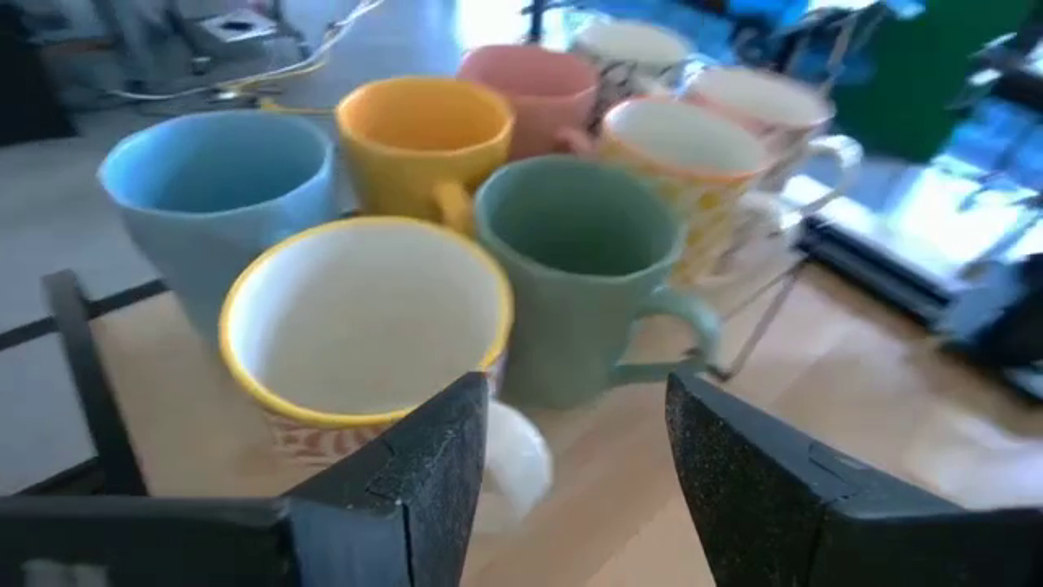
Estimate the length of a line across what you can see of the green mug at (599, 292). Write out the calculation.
Physical size ≈ 10.9 cm
Edges: (578, 158), (615, 384)
Size in the image = sqrt((615 - 578)^2 + (384 - 158)^2) = 229 px
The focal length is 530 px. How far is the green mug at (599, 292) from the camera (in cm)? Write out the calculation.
Distance from the camera = focal length * physical size / size in the image = 530 * 10.9 / 229 = 25.2 cm
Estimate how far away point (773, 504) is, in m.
0.068
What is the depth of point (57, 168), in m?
1.881
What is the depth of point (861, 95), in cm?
265.0
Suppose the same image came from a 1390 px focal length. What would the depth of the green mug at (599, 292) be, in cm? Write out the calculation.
Distance from the camera = focal length * physical size / size in the image = 1390 * 10.9 / 229 = 66.2 cm
